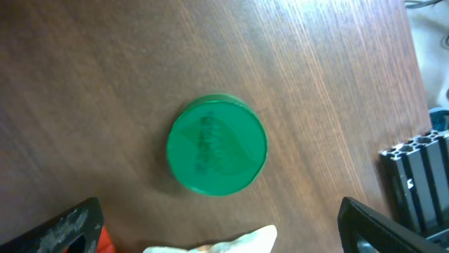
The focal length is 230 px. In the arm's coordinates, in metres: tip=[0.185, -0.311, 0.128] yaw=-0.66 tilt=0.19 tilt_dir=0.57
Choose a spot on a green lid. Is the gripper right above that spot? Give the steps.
Green lid: pixel (217, 145)
Spot straight below the gripper: (217, 158)
Error right in the picture ≈ 0.000 m
Error up in the picture ≈ 0.009 m
Picture right, in the arm's axes = (cos(yaw), sin(yaw)) = (cos(-0.66), sin(-0.66)) = (0.790, -0.613)
Picture up, in the arm's axes = (-sin(yaw), cos(yaw)) = (0.613, 0.790)
Move = error right * picture right + error up * picture up = 0.000 * (0.790, -0.613) + 0.009 * (0.613, 0.790) = (0.006, 0.007) m
New position = tip + move = (0.185, -0.311) + (0.006, 0.007) = (0.191, -0.304) m
Length of the move = sqrt(0.006^2 + 0.007^2) = 0.009 m
Lined up (within 0.02 m)? 0.009 < 0.02, so yes
